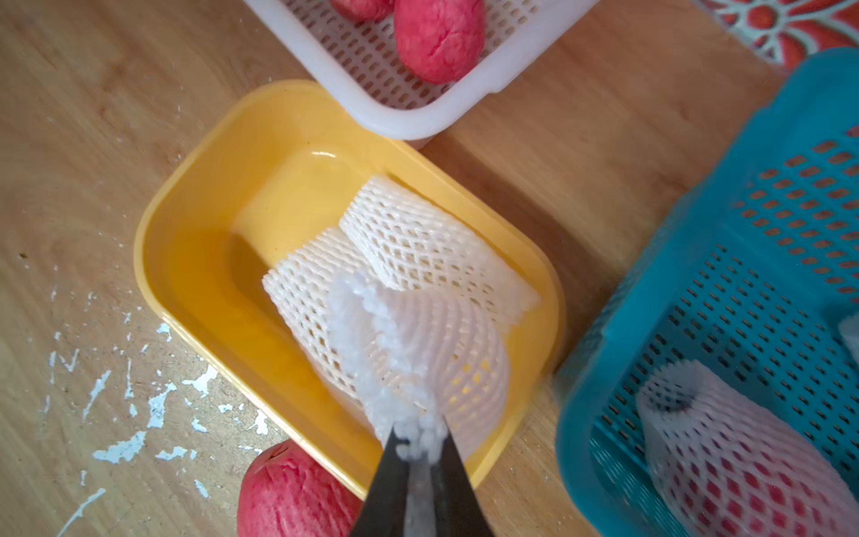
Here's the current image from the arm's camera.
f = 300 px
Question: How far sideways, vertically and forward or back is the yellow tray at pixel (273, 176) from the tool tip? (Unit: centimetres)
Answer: That's 12.2 cm left, 3.7 cm up and 18.5 cm forward.

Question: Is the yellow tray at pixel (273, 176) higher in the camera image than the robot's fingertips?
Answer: Yes.

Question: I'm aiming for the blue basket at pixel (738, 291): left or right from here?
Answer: That's right.

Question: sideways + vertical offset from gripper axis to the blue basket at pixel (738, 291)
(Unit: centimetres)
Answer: Aligning the claw with the blue basket at pixel (738, 291) in the gripper's frame takes 25.3 cm right and 4.0 cm down.

